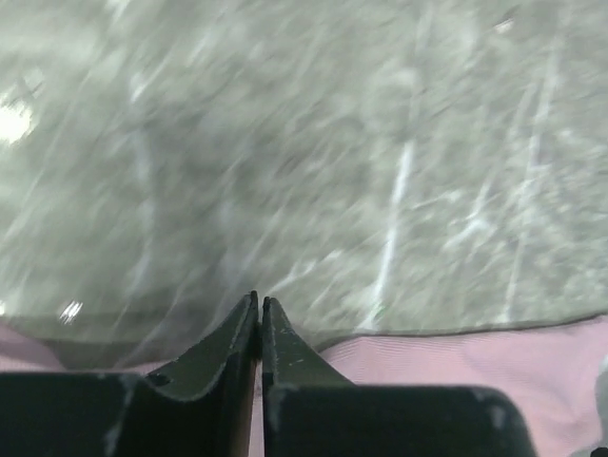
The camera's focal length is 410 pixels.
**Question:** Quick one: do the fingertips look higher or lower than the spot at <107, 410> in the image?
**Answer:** higher

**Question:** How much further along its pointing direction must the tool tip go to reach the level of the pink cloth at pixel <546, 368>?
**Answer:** 0.052 metres

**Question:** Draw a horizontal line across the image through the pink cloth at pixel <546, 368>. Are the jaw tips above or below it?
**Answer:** above

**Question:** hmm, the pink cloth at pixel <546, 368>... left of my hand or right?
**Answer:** right

